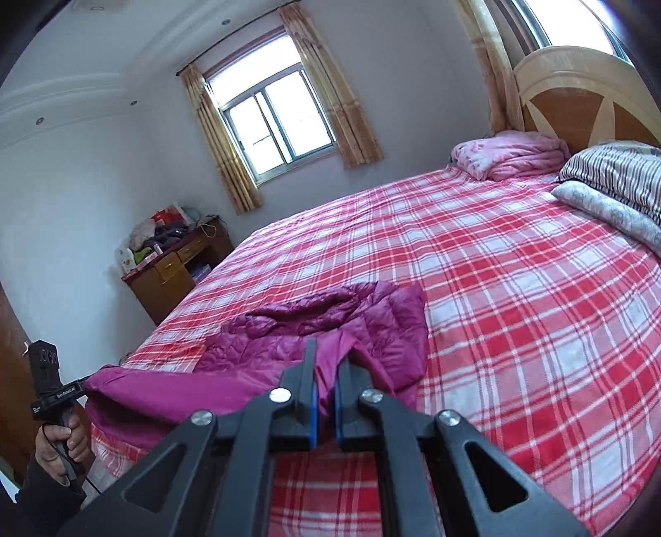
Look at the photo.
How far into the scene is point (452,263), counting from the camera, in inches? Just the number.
18.7
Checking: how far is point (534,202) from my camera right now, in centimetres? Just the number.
52.0
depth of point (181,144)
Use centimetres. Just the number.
230.9
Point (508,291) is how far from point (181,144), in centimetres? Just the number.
321.4
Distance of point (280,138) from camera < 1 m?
No.
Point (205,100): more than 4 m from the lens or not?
No.
